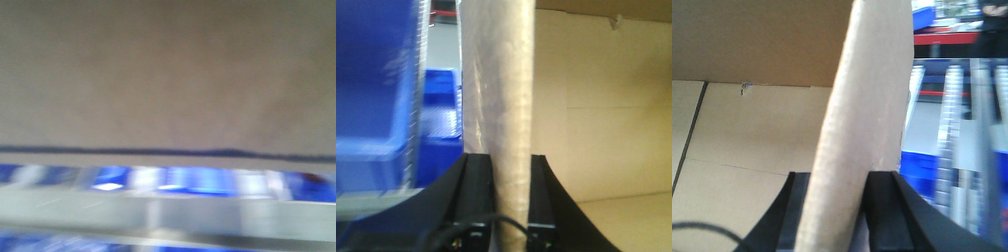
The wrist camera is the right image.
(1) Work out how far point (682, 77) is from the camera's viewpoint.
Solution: 42.9 cm.
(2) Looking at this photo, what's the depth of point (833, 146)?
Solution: 7.5 cm.
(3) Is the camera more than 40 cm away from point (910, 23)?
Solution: No.
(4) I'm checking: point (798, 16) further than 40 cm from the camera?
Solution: No.
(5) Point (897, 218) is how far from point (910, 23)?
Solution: 15.6 cm.
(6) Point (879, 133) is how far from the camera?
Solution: 12.2 cm.
